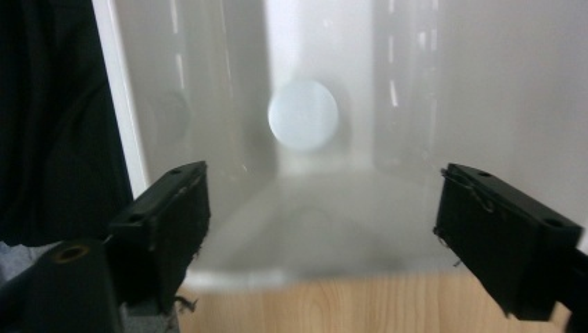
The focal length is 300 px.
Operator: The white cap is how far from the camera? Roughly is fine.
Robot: Approx. 23 cm.
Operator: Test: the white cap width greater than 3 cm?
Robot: Yes.
